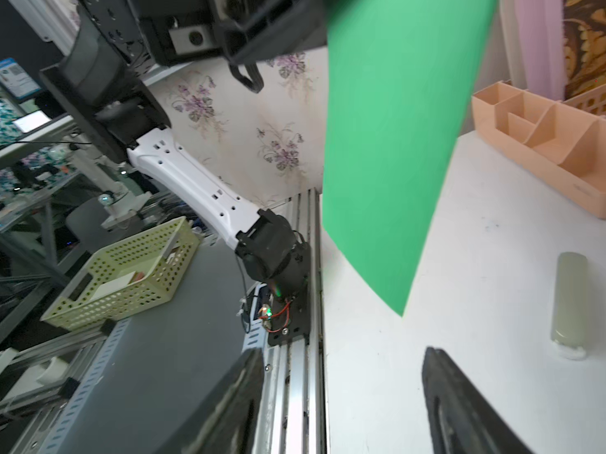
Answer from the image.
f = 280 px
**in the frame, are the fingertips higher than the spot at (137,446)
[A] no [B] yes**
B

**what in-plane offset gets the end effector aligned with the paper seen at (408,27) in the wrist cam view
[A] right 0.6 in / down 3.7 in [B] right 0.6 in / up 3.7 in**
B

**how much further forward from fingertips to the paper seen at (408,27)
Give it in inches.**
0.5 in

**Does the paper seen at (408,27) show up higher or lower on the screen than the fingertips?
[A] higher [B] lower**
A

